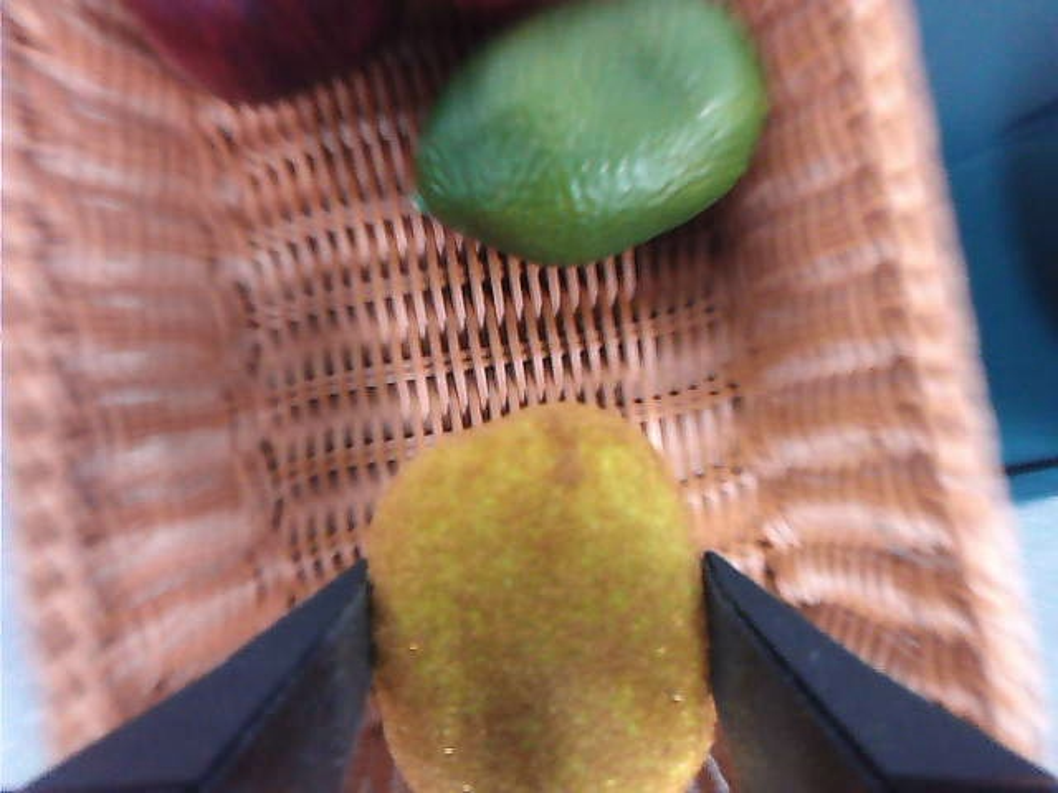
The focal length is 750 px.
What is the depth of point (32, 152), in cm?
15.7
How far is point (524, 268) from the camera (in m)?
0.207
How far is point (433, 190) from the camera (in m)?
0.174
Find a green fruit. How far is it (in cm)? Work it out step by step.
Pixel: (586, 124)
Edge pixels: (420, 132), (759, 132)
Size in the image = 759 − 420 = 339 px
Physical size ≈ 7.8 cm
Distance = focal length × physical size ÷ size in the image = 750 × 7.8 ÷ 339 = 17.3 cm
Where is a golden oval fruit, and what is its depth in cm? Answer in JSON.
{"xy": [536, 605], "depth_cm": 10.4}
